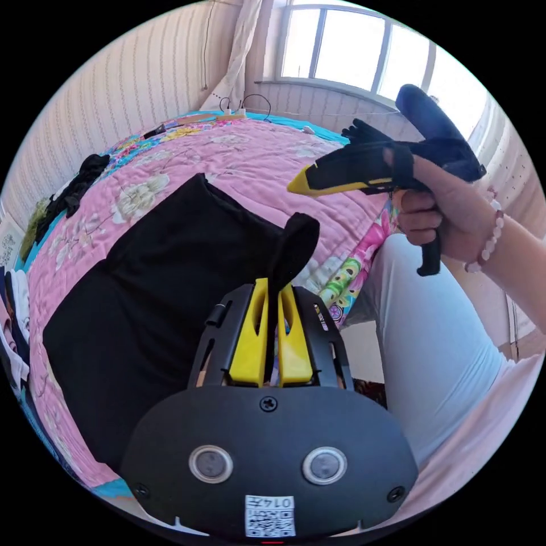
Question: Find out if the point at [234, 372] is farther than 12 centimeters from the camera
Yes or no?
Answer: no

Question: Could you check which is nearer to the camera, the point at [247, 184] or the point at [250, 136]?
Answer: The point at [247, 184] is closer.

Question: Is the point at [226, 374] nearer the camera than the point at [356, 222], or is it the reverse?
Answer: The point at [226, 374] is the nearer one.

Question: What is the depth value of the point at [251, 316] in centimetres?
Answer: The point at [251, 316] sits about 8.8 centimeters away.

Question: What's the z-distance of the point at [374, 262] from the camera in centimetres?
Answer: About 30.7 centimeters from the camera.

